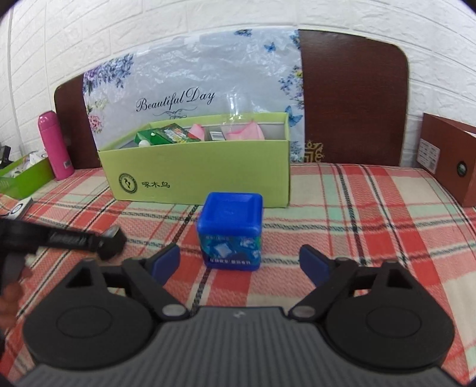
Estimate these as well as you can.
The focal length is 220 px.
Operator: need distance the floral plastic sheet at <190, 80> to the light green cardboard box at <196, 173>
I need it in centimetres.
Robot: 20.6 cm.
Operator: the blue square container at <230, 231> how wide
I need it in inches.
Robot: 2.1 in.
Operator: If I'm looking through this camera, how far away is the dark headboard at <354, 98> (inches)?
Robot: 12.8 in.
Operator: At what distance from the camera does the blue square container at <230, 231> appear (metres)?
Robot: 0.175 m.
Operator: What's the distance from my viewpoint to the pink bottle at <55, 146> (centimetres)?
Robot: 43.6 cm.
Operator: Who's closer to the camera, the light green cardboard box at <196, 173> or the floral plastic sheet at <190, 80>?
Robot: The light green cardboard box.
